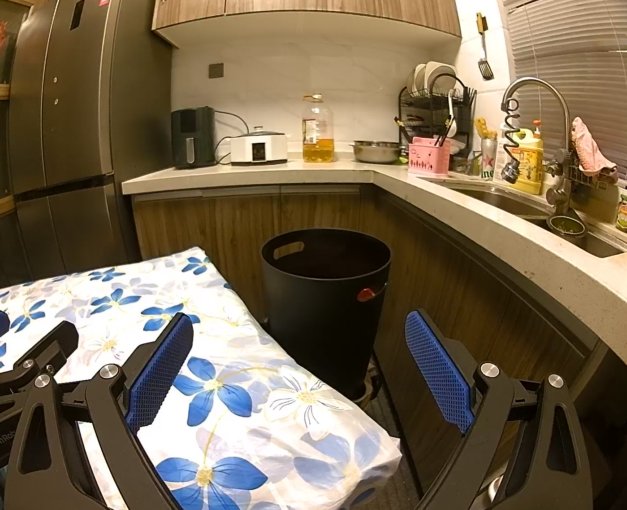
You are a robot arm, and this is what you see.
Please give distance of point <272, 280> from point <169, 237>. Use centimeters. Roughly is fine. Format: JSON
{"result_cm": 77}
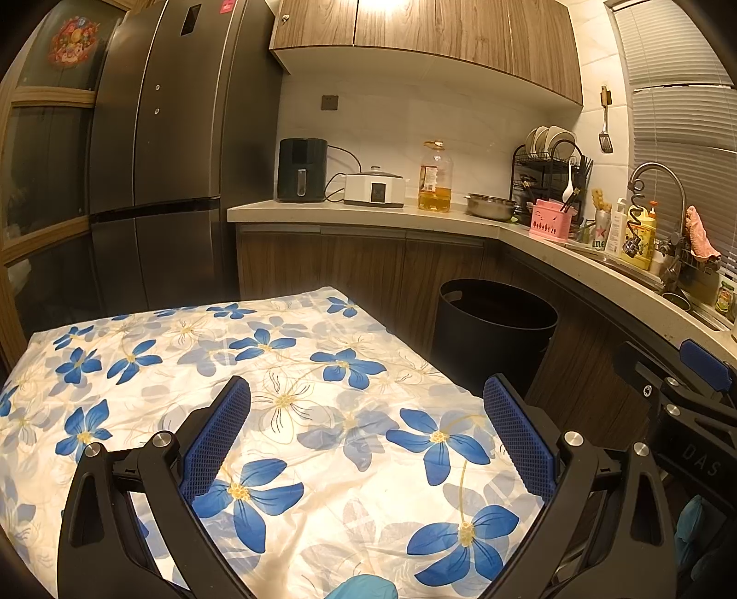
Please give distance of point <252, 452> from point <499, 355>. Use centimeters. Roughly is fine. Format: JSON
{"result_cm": 34}
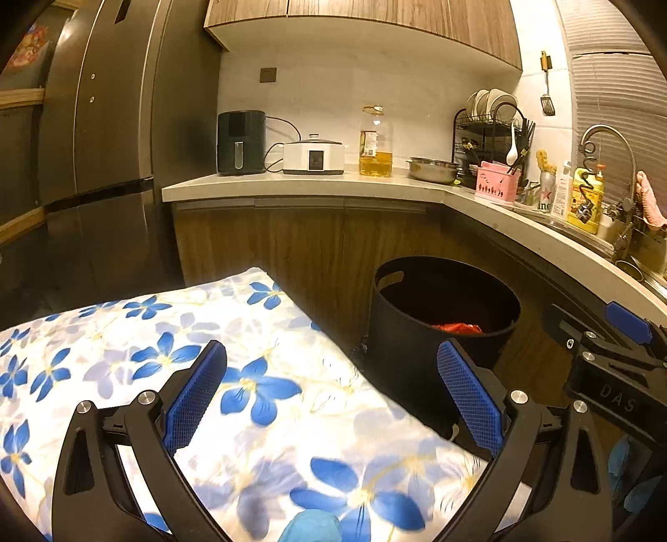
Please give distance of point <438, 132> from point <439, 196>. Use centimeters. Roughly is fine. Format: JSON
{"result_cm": 71}
